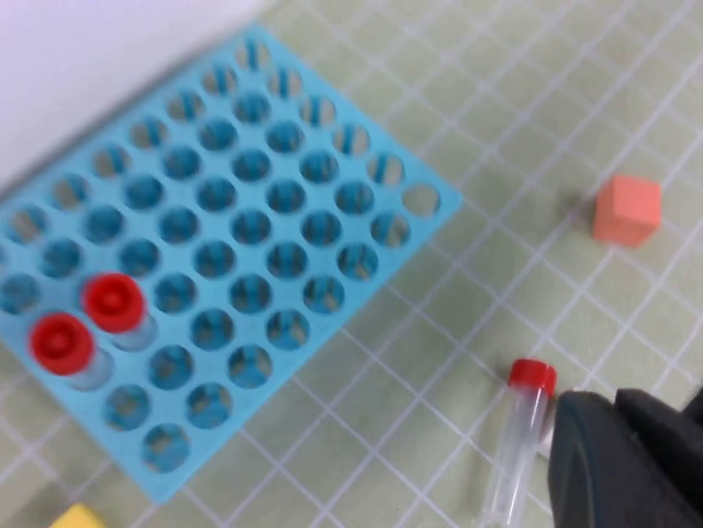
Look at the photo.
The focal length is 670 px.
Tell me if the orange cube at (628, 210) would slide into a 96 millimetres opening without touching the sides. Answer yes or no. Yes.
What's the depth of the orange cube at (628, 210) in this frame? 0.499 metres.
